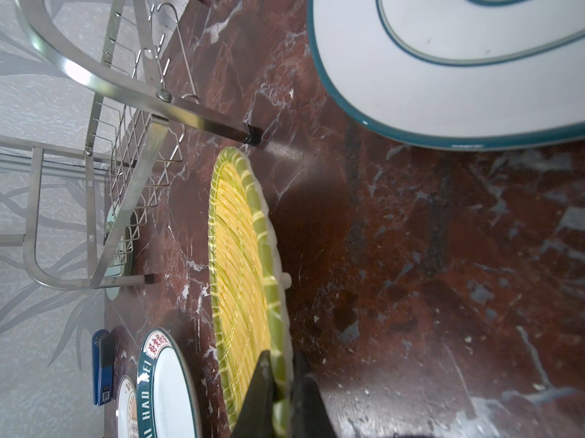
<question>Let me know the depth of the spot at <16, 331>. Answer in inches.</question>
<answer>23.2 inches</answer>
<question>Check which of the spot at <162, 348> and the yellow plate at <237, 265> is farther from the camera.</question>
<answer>the spot at <162, 348></answer>
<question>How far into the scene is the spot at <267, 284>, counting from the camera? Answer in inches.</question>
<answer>3.2 inches</answer>
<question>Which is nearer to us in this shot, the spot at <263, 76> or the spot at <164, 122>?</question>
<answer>the spot at <164, 122></answer>
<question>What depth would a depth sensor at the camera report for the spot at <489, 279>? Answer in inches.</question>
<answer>4.3 inches</answer>
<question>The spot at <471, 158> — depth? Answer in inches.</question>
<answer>4.6 inches</answer>
